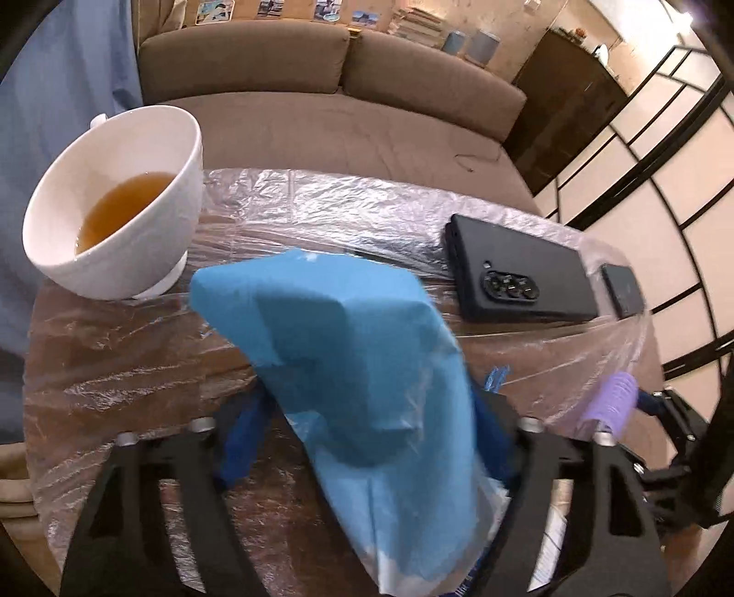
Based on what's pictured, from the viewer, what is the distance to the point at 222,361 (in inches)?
4.73

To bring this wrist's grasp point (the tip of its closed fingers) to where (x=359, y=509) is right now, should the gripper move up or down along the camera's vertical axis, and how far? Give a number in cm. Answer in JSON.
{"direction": "down", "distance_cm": 4.0}

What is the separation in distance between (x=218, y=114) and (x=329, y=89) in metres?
0.492

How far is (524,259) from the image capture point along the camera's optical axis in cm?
18.4

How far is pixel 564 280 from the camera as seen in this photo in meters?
0.194

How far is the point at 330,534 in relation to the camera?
0.097 metres

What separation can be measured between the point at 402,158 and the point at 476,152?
464 millimetres

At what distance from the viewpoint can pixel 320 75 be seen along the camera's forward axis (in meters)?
0.896

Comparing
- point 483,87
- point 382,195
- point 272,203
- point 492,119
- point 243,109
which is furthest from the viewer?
point 492,119

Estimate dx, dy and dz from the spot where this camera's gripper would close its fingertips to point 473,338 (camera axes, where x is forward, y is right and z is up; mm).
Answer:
(33, 67, 12)

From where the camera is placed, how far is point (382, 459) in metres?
0.087

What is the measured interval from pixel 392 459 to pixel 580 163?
1.722 metres

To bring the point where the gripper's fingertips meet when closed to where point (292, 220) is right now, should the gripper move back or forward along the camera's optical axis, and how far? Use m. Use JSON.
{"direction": "forward", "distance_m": 0.031}

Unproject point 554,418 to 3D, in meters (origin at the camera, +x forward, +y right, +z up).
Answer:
(0.158, 0.139, -0.085)

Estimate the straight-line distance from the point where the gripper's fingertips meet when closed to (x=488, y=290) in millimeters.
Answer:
91

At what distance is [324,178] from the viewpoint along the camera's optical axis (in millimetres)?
182

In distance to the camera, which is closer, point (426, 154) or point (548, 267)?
point (548, 267)

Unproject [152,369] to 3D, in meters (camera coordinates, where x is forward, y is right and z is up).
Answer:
(0.107, -0.104, -0.034)

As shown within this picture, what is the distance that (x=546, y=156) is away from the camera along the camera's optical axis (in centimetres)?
124.6

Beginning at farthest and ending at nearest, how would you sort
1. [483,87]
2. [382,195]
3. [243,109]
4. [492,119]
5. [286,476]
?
[492,119], [483,87], [243,109], [382,195], [286,476]

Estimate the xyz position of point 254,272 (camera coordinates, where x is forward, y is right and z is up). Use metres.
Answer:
(0.073, -0.030, 0.008)

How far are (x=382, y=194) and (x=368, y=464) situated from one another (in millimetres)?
169

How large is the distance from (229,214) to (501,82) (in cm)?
150.5

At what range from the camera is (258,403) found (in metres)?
0.086

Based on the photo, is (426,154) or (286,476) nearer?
(286,476)

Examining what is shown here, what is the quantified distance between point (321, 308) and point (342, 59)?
1296 millimetres
